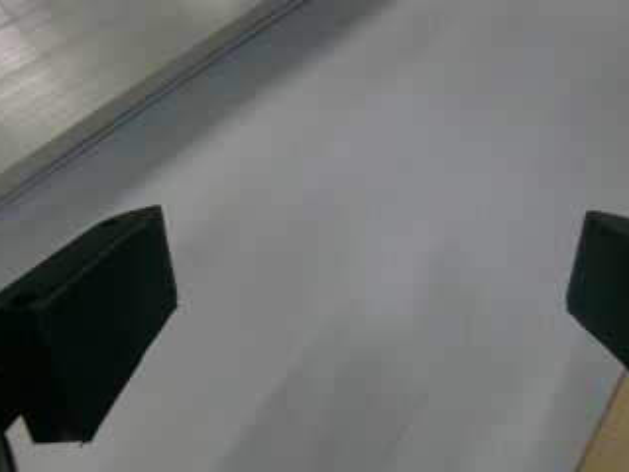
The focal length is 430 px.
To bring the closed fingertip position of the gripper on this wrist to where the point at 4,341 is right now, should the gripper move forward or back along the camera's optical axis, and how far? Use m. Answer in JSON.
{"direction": "back", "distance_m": 0.045}

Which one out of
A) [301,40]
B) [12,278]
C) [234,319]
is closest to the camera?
[234,319]

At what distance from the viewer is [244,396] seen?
0.463 ft

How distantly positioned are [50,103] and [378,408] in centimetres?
20.8

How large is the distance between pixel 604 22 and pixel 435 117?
132 millimetres

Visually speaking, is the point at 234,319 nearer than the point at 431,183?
Yes

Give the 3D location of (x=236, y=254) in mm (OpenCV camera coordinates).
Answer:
(-31, 7, 173)

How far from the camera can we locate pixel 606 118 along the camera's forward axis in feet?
0.637

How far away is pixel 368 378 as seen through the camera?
140 mm

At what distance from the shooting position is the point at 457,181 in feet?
0.595

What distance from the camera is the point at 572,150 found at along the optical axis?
0.606 feet

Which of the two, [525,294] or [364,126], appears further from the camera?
[364,126]

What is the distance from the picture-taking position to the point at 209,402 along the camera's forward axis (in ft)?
0.464

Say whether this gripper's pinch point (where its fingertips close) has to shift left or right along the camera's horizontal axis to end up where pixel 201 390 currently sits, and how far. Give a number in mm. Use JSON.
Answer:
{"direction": "left", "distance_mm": 54}

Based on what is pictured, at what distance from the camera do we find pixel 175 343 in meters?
0.154

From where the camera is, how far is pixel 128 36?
0.243m

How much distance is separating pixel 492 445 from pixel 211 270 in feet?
0.379

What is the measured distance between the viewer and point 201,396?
14.3cm

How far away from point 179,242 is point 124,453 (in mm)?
78

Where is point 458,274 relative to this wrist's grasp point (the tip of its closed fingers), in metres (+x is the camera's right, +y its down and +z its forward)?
(0.037, 0.012, 0.046)

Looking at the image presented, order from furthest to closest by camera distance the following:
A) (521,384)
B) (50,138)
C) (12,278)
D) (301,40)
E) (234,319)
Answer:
(301,40)
(50,138)
(12,278)
(234,319)
(521,384)

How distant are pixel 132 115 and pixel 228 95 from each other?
5.0cm

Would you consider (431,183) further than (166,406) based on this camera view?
Yes

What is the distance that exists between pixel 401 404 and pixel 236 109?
0.163 meters

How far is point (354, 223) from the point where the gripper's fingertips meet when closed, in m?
0.065

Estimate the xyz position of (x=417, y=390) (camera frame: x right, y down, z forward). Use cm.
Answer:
(3.3, 5.0, 13.6)

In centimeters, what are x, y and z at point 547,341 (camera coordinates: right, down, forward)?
(7.9, 3.6, 14.0)
